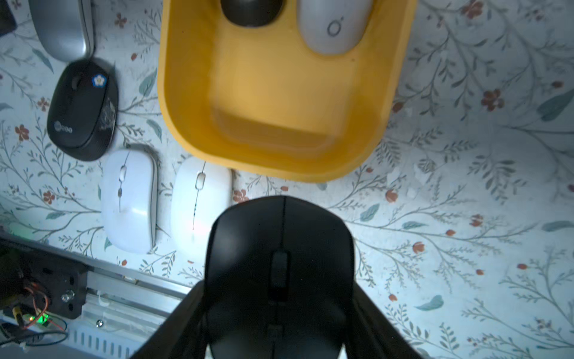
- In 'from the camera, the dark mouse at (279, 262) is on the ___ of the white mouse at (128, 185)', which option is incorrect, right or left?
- left
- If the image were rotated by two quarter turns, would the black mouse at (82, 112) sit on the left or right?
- right
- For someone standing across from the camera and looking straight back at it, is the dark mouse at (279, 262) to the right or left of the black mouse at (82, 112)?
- left
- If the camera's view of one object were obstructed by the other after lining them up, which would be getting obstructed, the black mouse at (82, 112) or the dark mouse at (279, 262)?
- the black mouse
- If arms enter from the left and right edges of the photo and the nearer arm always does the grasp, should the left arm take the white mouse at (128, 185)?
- yes
